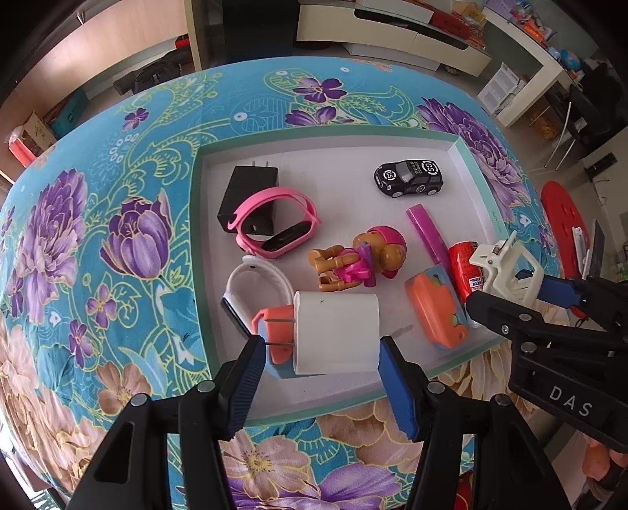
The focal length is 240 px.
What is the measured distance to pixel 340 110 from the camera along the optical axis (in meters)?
0.233

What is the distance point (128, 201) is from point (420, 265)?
296mm

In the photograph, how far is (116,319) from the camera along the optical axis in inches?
6.22

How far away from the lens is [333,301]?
0.113 metres

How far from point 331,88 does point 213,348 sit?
0.314 m

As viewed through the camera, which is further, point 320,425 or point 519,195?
point 519,195

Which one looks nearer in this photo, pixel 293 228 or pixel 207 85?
pixel 293 228

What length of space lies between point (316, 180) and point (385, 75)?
0.806 feet

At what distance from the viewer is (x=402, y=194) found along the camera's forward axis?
216mm

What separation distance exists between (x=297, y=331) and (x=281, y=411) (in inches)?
3.81

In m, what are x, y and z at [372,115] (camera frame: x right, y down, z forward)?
(0.065, -0.194, 0.238)

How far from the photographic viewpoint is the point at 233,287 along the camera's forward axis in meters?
0.152

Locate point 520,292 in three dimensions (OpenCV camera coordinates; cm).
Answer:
(12.5, 1.0, 11.0)

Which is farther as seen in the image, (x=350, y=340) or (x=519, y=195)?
(x=519, y=195)

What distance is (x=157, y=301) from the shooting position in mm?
169

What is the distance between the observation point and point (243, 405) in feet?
0.247

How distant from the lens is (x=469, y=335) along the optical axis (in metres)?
0.194
